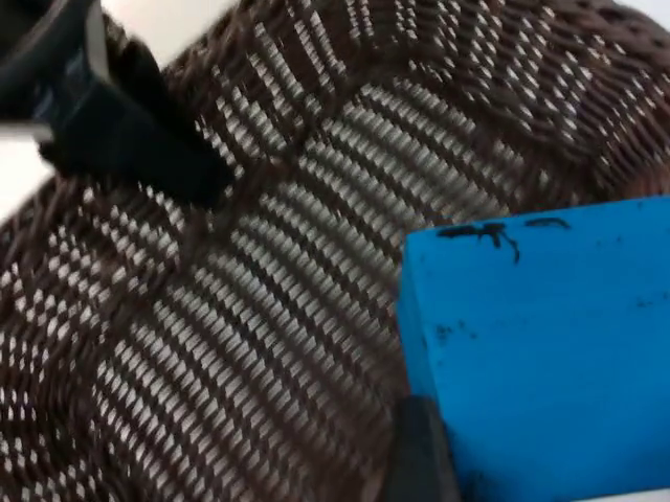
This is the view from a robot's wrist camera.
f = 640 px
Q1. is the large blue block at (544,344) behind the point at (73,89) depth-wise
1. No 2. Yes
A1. 1. No

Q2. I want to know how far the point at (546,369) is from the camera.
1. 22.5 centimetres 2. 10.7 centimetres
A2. 2. 10.7 centimetres

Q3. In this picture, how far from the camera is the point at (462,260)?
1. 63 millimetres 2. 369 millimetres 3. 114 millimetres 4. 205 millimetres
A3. 3. 114 millimetres

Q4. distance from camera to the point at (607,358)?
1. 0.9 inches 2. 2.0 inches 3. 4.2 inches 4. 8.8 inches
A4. 3. 4.2 inches

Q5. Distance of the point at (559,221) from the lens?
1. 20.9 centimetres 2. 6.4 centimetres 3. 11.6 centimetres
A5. 3. 11.6 centimetres

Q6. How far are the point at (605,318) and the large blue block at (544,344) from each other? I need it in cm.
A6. 1.2 centimetres

